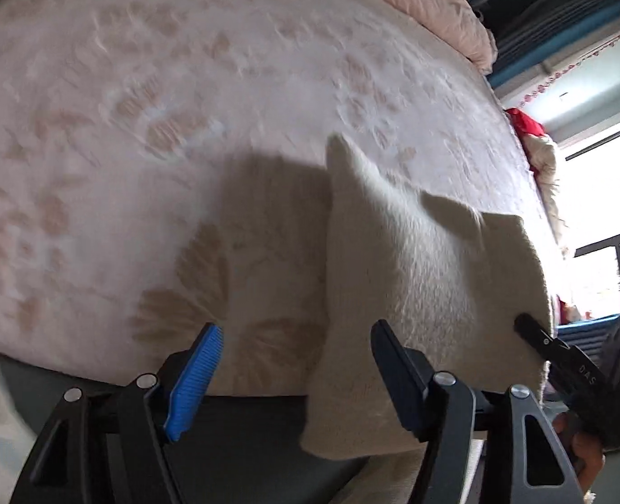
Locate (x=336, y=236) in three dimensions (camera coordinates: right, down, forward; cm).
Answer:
(1.9, -1.1, 20.3)

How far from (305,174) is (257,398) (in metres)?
0.205

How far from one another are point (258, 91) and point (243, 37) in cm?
11.6

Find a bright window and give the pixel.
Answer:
(603, 184)

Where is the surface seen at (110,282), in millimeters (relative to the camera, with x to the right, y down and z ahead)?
(-135, 21, 152)

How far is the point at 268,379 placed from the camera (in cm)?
20.0

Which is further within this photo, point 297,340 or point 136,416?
point 297,340

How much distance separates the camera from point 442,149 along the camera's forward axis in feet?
1.443

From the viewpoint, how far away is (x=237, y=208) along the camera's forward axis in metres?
0.218

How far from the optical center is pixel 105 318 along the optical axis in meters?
0.145

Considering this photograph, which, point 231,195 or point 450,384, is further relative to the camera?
point 231,195

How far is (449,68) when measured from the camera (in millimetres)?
733

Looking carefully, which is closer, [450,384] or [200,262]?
[450,384]

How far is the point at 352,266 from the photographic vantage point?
19.0 centimetres

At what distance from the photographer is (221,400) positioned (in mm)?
181

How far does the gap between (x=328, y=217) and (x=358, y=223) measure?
0.066 metres

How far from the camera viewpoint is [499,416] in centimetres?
6.0

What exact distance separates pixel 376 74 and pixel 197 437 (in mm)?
557
